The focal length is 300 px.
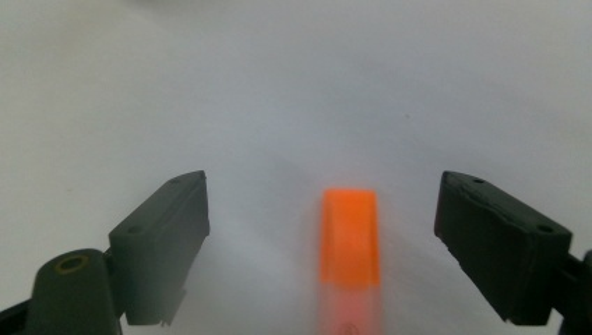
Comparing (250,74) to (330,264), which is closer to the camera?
(330,264)

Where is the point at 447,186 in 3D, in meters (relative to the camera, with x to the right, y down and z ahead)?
(0.045, 0.006, 0.089)

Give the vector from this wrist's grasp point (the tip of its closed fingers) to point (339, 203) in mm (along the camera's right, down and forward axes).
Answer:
(11, 9, 20)

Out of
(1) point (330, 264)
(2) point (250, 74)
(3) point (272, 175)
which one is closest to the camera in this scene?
(1) point (330, 264)

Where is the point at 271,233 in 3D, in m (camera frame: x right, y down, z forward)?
(-0.011, 0.031, 0.141)

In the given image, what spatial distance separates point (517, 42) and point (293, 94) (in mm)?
133

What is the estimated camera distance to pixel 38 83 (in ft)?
0.590

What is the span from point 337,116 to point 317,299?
0.090 meters

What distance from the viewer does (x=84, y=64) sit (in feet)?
0.601

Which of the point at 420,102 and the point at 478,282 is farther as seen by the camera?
the point at 420,102

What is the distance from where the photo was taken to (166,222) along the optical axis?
7.0 centimetres

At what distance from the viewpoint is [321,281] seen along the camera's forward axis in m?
0.132

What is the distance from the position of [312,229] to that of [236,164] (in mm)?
50

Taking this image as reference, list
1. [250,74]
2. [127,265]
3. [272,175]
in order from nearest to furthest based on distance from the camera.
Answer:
[127,265]
[272,175]
[250,74]

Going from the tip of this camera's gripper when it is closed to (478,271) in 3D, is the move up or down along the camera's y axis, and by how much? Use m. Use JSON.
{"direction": "down", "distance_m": 0.021}

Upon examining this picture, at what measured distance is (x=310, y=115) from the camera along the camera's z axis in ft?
0.534

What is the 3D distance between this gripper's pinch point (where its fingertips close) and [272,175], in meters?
0.044

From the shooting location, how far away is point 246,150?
15.7cm

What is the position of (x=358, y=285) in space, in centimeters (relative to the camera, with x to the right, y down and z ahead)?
(2.4, 4.6, 11.8)

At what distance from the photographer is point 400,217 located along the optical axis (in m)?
0.141

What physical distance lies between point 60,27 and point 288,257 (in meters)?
0.207

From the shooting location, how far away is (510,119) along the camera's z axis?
156 millimetres

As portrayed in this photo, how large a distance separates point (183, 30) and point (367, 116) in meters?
0.127

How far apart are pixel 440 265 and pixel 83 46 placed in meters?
0.237

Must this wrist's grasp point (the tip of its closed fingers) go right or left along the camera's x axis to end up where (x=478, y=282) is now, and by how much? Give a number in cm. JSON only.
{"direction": "right", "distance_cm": 3.9}

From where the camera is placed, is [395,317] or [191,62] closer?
[395,317]

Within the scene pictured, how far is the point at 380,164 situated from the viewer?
15.1 cm
